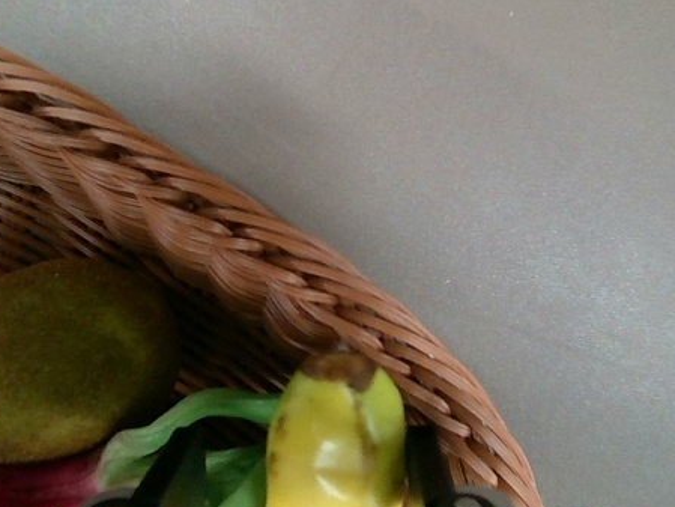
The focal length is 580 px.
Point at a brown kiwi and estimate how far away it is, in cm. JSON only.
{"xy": [47, 360], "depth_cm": 16.0}
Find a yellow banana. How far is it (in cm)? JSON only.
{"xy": [334, 480], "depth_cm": 13.5}
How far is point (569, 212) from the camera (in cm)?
21.1
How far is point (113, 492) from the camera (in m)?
0.13
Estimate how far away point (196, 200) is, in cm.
15.4
